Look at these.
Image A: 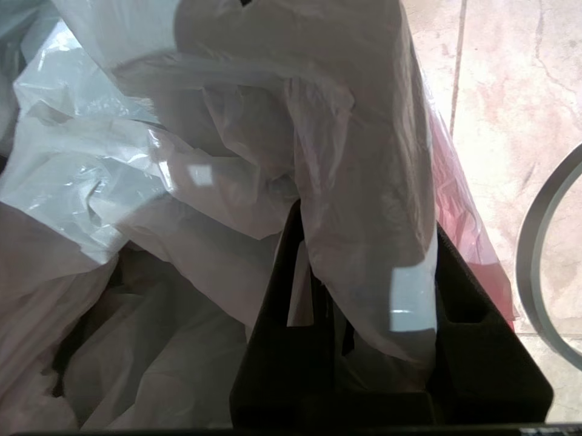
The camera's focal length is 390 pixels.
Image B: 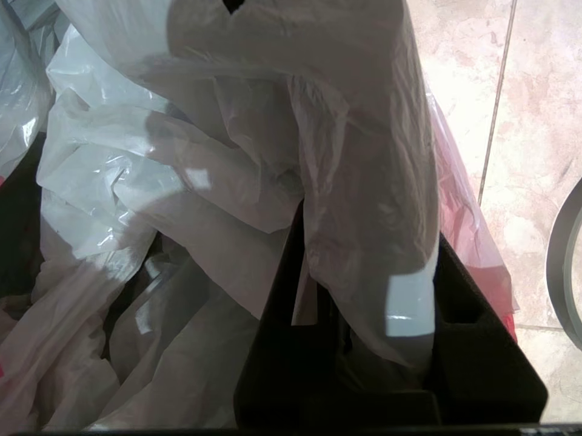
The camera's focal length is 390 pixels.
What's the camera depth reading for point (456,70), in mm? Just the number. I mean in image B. 278
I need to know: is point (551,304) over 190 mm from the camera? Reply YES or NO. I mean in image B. YES.
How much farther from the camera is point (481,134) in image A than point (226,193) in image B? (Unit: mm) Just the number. 120
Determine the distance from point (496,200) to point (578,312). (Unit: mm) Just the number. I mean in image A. 115
